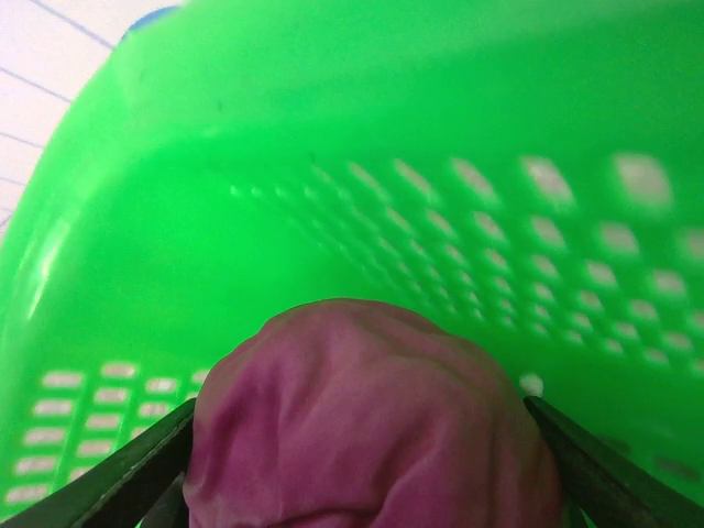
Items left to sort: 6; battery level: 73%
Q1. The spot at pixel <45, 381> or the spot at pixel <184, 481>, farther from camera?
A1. The spot at pixel <45, 381>

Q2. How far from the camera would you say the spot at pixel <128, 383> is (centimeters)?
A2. Approx. 11.2 cm

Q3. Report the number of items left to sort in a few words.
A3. 6 items

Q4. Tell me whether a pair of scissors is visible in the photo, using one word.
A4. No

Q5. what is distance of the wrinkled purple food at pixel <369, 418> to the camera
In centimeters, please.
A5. Approx. 5.8 cm

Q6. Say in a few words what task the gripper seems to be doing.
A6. moving an item into or out of a basket

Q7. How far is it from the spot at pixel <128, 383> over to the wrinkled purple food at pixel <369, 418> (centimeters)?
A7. Approx. 8.2 cm

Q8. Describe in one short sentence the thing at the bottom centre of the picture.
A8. It is a wrinkled, rounded purple object.

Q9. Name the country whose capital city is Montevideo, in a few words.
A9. Uruguay

